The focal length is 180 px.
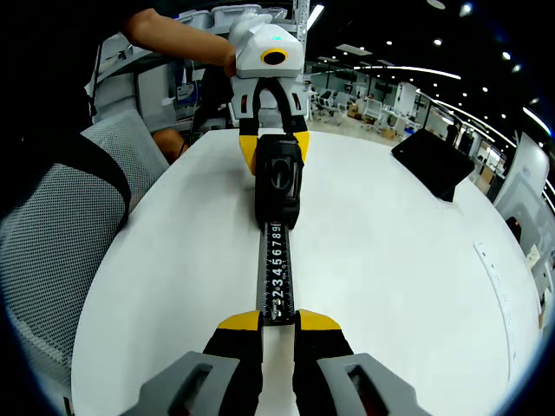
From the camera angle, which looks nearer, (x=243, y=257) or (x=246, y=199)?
(x=243, y=257)

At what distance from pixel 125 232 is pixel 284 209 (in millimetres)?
202

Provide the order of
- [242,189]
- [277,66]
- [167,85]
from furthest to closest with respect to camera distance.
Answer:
[167,85], [242,189], [277,66]

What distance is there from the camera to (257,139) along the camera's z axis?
0.650ft

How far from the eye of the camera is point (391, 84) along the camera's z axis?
350.5 centimetres

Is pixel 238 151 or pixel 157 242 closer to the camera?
pixel 157 242

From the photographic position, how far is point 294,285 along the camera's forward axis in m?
0.150

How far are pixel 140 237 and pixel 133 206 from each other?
0.097 meters

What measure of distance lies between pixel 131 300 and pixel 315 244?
191 mm

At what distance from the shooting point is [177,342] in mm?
101

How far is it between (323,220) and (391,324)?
13.7 centimetres

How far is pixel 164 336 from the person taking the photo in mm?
102

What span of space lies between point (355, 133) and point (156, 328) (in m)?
3.640

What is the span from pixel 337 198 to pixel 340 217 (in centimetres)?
4.0

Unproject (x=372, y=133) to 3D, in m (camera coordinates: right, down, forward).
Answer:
(1.988, -1.865, 3.248)

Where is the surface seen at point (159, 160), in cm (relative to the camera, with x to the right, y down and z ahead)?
(-24.4, -12.2, 30.5)

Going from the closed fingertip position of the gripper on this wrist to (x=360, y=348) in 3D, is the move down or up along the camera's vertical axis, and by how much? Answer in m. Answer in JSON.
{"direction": "down", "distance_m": 0.040}

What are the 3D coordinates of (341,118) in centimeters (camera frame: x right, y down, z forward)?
(141.4, -233.2, 357.0)

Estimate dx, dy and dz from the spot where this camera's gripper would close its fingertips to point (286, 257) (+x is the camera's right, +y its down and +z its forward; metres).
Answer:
(0.002, -0.030, 0.030)

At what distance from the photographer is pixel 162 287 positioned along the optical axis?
0.133 meters

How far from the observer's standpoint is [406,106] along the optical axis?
3.448 m

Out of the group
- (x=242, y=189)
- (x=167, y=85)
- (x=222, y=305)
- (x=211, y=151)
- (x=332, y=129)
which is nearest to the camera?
(x=222, y=305)

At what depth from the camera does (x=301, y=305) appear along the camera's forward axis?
13.6 cm

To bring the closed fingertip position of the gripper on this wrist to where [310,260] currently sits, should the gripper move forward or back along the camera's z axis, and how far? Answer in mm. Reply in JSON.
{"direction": "forward", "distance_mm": 44}

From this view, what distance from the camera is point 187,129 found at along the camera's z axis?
89.6 centimetres

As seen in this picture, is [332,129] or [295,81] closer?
[295,81]

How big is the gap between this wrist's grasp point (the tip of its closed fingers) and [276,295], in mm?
9
